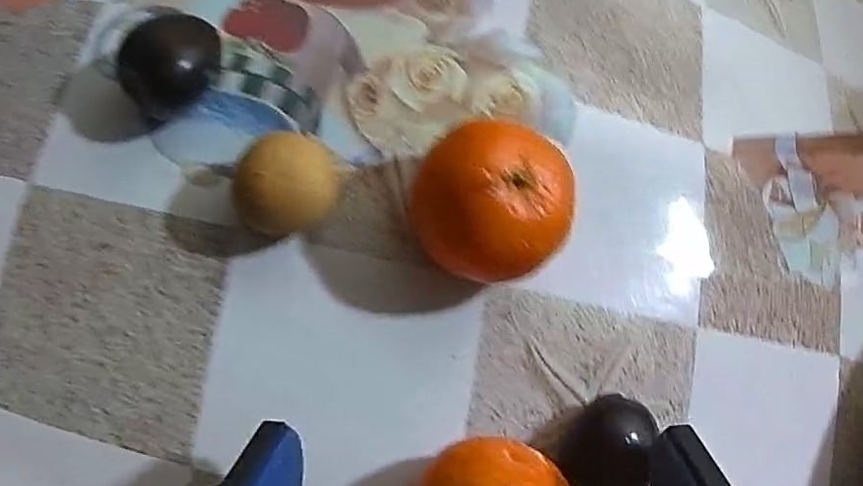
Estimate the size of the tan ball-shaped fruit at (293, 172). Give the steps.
Real size ≈ 2.6 cm
Opposite edges: (260, 232), (313, 137)
Size in pixels = √((313 - 260)² + (232 - 137)²) = 109 px
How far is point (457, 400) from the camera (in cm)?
15.0
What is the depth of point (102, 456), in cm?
12.4
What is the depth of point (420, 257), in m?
0.156
